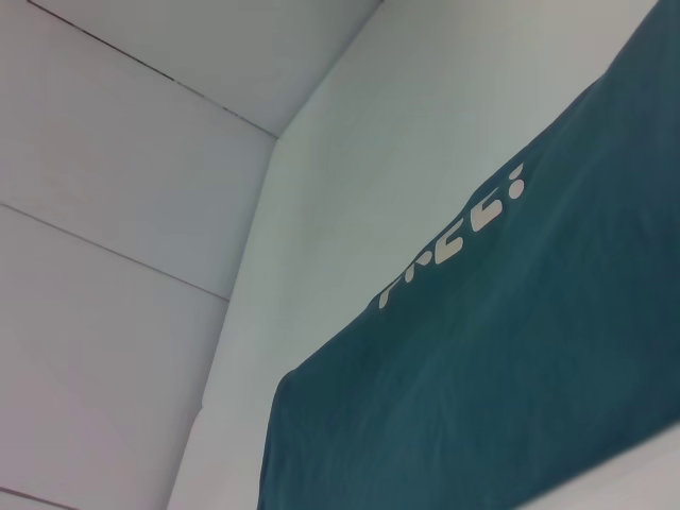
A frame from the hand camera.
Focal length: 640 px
From the camera, how far is the lettering @ column 457, row 227? [inches] A rough figure will do.
The camera is 21 in from the lettering @ column 457, row 227.
depth from camera for the shirt @ column 510, row 352
[inches] A rough figure will do.
It's 16 in away.
How far off is the point at column 250, row 47 from whoever took this picture? [inches] A rough figure will do.
About 46 in.
How far is the point at column 23, row 423 beyond the point at column 494, row 234 as seen from the camera? [inches] A rough figure will do.
My estimate is 17 in.
Determine whether the point at column 602, row 329 or the point at column 555, row 69 is closer to the camera.
the point at column 602, row 329
Tell me which of the point at column 577, row 488 and the point at column 493, row 464 sits nearer to the lens.
The point at column 577, row 488 is closest.
